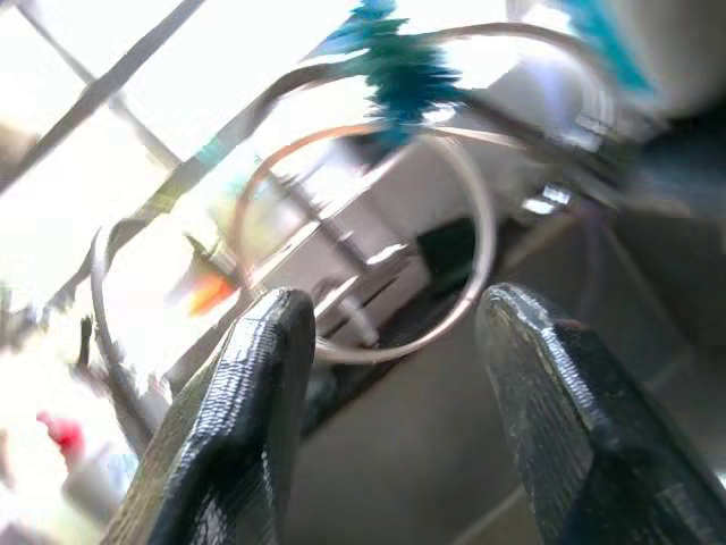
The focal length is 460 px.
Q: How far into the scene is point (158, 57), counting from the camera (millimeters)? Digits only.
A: 434
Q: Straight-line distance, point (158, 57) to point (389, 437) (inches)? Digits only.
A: 17.3
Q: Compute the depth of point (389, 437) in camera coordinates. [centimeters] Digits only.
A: 46.7
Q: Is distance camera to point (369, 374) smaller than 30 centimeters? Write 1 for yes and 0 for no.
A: 0
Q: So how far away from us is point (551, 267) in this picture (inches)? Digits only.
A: 17.3
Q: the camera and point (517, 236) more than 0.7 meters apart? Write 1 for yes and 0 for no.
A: 0
